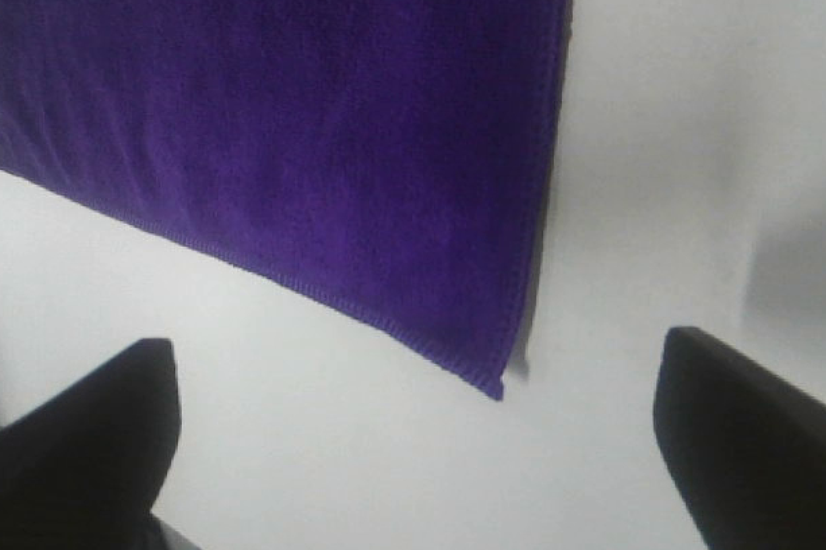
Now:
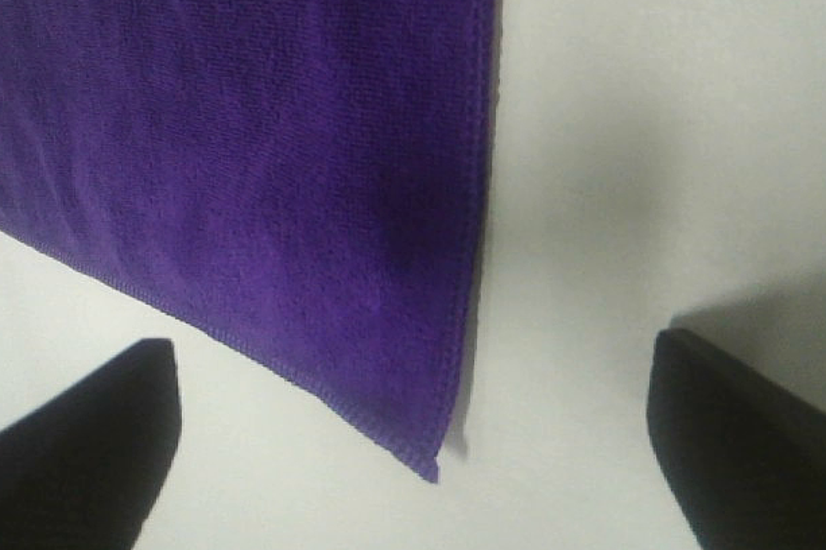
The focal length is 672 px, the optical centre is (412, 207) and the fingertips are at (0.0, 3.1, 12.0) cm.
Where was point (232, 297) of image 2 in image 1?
[302, 243]
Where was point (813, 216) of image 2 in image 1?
out of view
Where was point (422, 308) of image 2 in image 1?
[490, 237]
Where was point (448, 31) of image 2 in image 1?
out of view
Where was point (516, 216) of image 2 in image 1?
[585, 148]
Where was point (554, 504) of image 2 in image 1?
[614, 414]
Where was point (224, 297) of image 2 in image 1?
[294, 243]
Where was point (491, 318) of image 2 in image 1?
[558, 244]
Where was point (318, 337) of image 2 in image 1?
[387, 275]
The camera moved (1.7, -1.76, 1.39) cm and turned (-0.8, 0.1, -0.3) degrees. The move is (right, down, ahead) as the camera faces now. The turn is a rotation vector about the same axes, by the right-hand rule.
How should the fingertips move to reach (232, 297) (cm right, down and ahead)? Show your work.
In image 1: (302, 243)
Lens distortion: small
Corrected for the turn = (302, 243) rotated by (0.8, -0.1, 0.3) degrees = (301, 233)
Shift in x = 301 - 232 = 69 px
Pixels from centre = 301 - 412 = -111 px
Depth = (focal length * move right - pixels from centre * move ahead) / shift = (672 * 1.7 - (-111) * 1.39) / 69 = (1142.4 - (-154.29)) / 69 = 1296.69 / 69 = 18.8 cm
Right of the camera = (x - centre x) * depth / focal length = (232 - 412) * 18.8 / 672 = -5.0 cm
Down from the camera = (y - centre y) * depth / focal length = (297 - 207) * 18.8 / 672 = 2.5 cm
From the fingertips = (right, down, depth) - fingertips = (-5.0, 2.5, 18.8) - (0.0, 3.1, 12.0) = (-5.0, -0.6, 6.8) cm
Between the fingers? no
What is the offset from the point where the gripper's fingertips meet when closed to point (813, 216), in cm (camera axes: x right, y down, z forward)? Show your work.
In image 1: out of view, so can't triangulate
Depth by eye ≈ 10.3 cm
Right of the camera = (x - centre x) * depth / focal length = (813 - 412) * 10.3 / 672 = 6.1 cm
Down from the camera = (y - centre y) * depth / focal length = (216 - 207) * 10.3 / 672 = 0.1 cm
From the fingertips = (right, down, depth) - fingertips = (6.1, 0.1, 10.3) - (0.0, 3.1, 12.0) = (6.1, -3.0, -1.7) cm
Between the fingers? no
